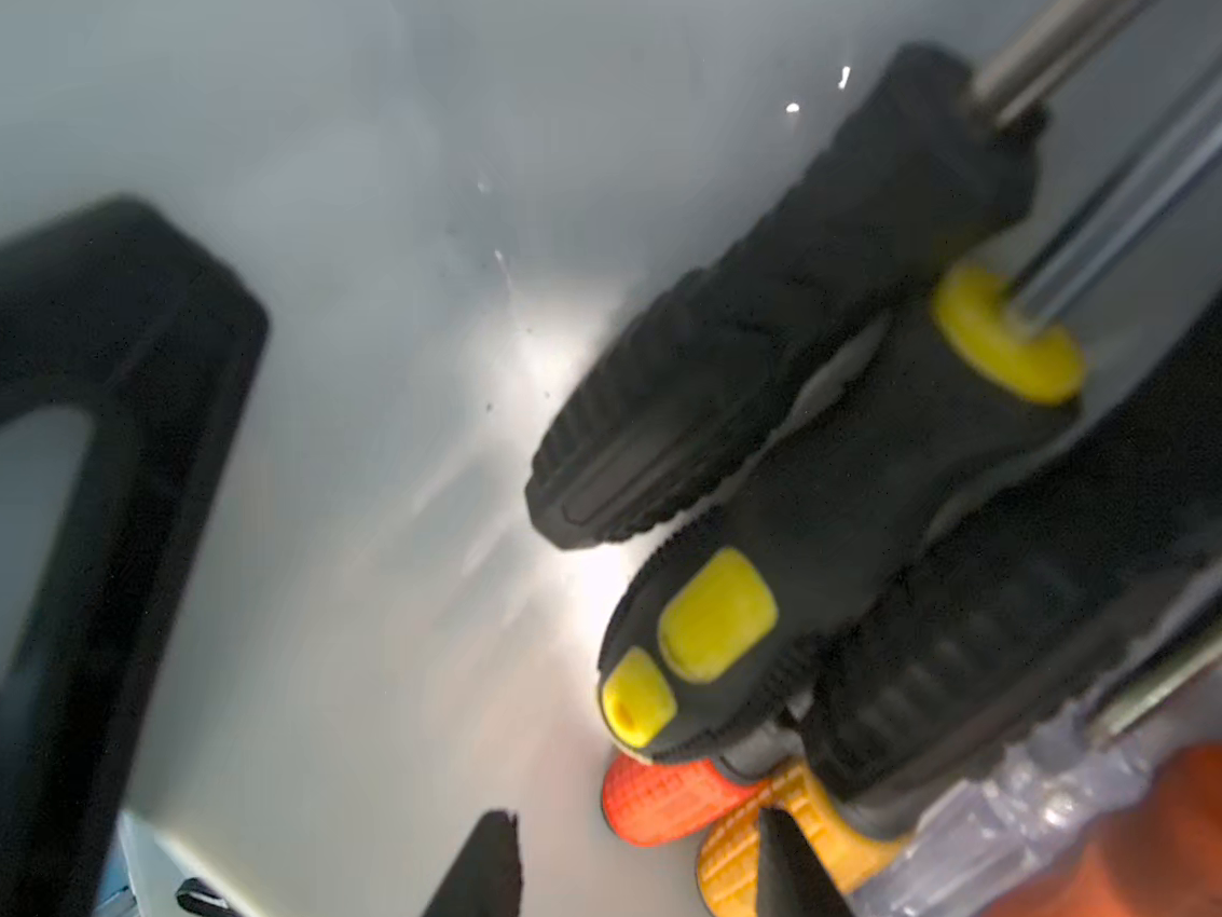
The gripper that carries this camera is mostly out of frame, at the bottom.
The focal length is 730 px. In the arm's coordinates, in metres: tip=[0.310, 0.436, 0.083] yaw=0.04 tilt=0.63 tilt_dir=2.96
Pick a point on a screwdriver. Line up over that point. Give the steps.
Screwdriver: pixel (925, 140)
Going straight down, the gripper lands at: (765, 744)
Offset right in the image: about 0.019 m
Offset up in the image: about 0.084 m
Image right, in the arm's axes = (cos(yaw), sin(yaw)) = (cos(0.04), sin(0.04)) = (0.999, 0.040)
Image up, in the arm's axes = (-sin(yaw), cos(yaw)) = (-0.040, 0.999)
Move = offset right * image right + offset up * image up = 0.019 * (0.999, 0.040) + 0.084 * (-0.040, 0.999) = (0.016, 0.085) m
Target = tip + move = (0.310, 0.436) + (0.016, 0.085) = (0.326, 0.521) m
Length of the move = sqrt(0.016^2 + 0.085^2) = 0.086 m
Already lined up (within 0.02 m)? 0.086 >= 0.02, so no
